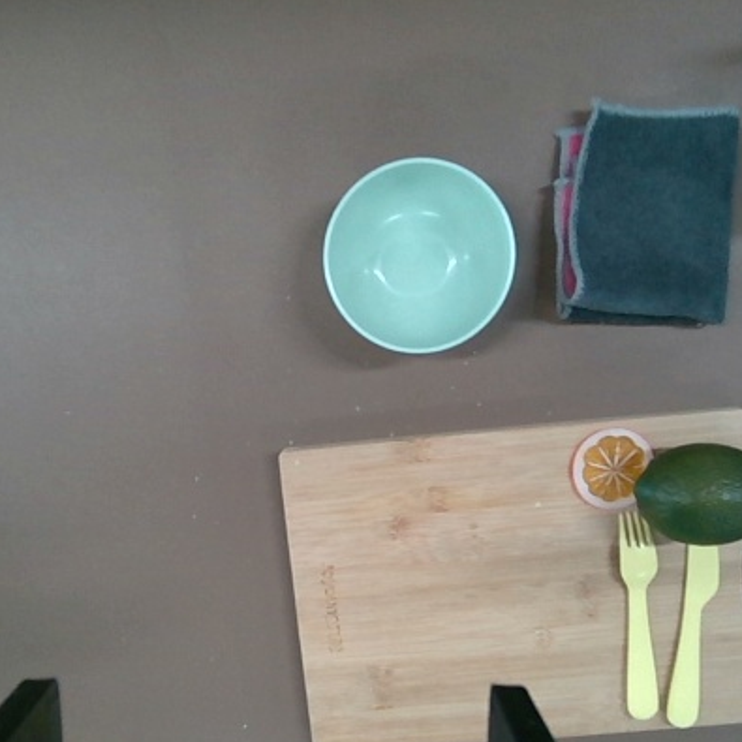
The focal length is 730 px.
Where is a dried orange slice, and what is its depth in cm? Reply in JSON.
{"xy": [611, 461], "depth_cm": 50.3}
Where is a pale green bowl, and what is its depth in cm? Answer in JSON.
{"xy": [419, 237], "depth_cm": 49.1}
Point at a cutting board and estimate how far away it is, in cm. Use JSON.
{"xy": [457, 570], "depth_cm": 52.6}
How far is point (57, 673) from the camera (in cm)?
57.2
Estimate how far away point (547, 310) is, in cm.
50.7
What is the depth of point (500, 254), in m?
0.46
